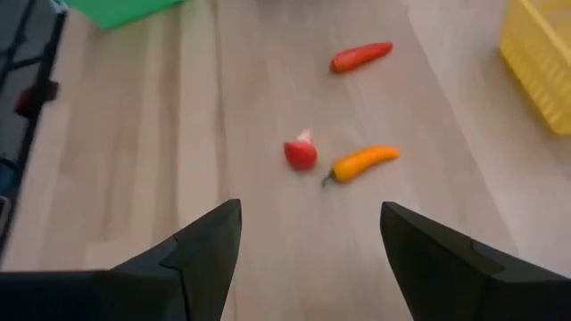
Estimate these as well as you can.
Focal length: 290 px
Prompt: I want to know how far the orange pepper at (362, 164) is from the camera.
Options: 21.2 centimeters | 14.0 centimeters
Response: 21.2 centimeters

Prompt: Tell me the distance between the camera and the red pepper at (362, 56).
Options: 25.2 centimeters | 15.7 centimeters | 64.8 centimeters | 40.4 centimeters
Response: 25.2 centimeters

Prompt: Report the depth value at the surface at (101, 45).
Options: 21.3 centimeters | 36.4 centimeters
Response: 36.4 centimeters

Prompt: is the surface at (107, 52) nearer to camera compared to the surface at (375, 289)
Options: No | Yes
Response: No

